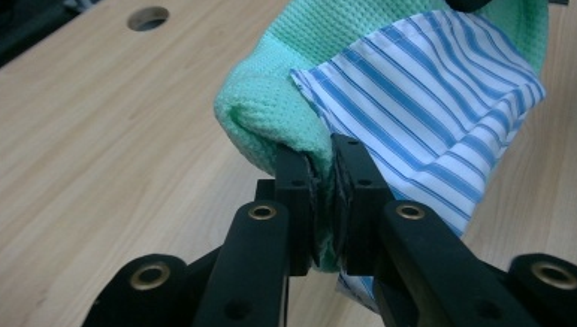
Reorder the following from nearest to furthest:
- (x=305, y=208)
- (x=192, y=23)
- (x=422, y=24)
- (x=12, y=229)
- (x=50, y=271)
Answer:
(x=305, y=208) → (x=422, y=24) → (x=50, y=271) → (x=12, y=229) → (x=192, y=23)

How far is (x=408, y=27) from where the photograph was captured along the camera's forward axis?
0.373 ft

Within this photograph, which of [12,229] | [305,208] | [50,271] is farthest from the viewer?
[12,229]

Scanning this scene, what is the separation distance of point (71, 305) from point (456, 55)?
0.262 meters

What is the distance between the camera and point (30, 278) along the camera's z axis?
223 millimetres

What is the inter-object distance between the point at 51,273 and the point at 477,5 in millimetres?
291

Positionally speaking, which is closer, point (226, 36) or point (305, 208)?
point (305, 208)

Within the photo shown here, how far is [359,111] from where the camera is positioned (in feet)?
0.389

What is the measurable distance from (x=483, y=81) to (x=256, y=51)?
0.308ft

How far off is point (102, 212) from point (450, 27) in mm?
254

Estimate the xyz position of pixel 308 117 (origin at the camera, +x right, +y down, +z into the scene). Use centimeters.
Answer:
(0.6, -1.4, 10.2)

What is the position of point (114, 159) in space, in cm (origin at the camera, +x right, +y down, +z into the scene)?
(-14.6, -0.4, 27.4)

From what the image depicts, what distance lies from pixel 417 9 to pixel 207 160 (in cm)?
19.4

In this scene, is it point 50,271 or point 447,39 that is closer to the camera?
point 447,39

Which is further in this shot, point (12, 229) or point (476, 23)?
point (12, 229)

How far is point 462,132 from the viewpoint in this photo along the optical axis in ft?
0.398

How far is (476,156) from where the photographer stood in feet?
0.366

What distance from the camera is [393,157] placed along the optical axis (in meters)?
0.115

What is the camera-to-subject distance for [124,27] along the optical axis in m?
0.378

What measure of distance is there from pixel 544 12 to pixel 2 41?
2018 mm

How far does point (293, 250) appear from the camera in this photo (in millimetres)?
83

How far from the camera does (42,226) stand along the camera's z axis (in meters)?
0.244

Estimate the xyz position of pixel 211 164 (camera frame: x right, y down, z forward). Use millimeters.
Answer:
(-62, 1, 263)
